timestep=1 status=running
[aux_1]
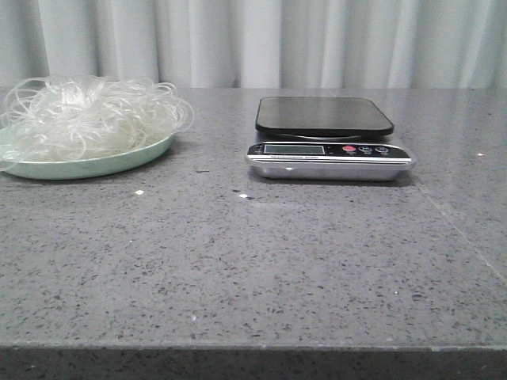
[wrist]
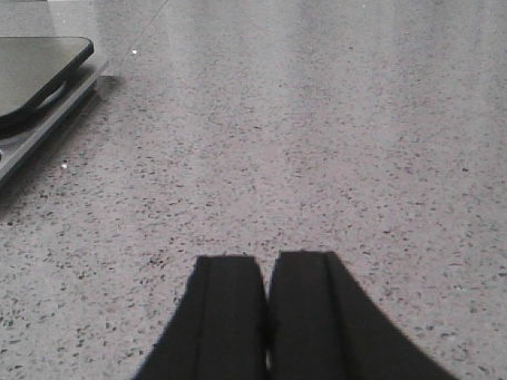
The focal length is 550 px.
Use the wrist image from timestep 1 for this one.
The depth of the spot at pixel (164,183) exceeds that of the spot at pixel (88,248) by 4.6 cm.
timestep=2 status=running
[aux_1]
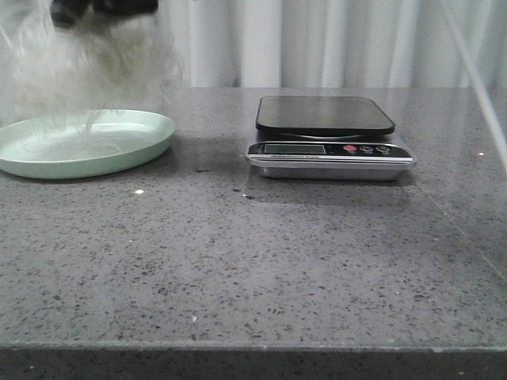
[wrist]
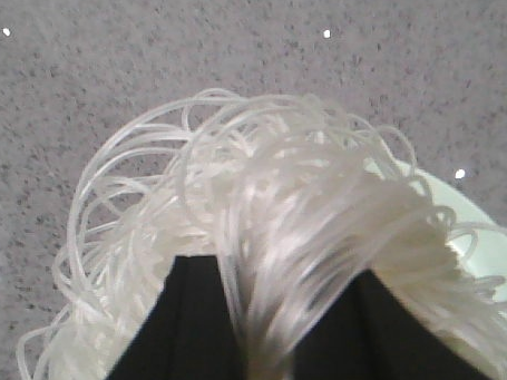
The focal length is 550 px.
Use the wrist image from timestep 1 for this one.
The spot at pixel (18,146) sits 30.0 cm from the camera.
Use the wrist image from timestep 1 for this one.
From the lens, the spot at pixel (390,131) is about 34.3 cm away.
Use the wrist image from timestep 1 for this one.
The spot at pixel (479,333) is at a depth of 20.6 cm.
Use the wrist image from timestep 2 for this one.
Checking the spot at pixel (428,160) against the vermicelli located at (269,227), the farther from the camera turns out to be the spot at pixel (428,160).
